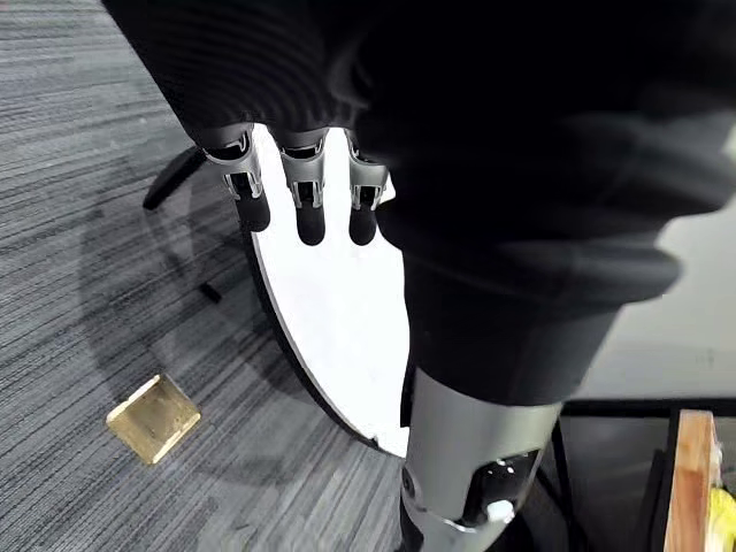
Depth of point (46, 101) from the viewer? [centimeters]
52.4

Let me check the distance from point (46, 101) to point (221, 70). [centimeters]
69.7

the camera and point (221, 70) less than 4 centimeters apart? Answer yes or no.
no

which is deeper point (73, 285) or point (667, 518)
point (667, 518)

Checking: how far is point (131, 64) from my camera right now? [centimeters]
62.7

